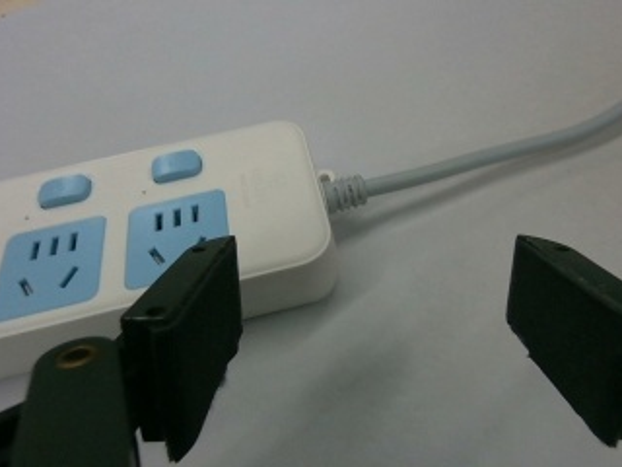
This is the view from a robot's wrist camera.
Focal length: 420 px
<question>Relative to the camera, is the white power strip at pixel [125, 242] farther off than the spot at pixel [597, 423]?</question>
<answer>Yes</answer>
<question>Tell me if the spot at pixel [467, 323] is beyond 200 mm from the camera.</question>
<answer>No</answer>
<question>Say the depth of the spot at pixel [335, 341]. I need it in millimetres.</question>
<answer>148 mm</answer>
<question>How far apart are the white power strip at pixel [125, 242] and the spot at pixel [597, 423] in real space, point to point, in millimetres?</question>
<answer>139 mm</answer>
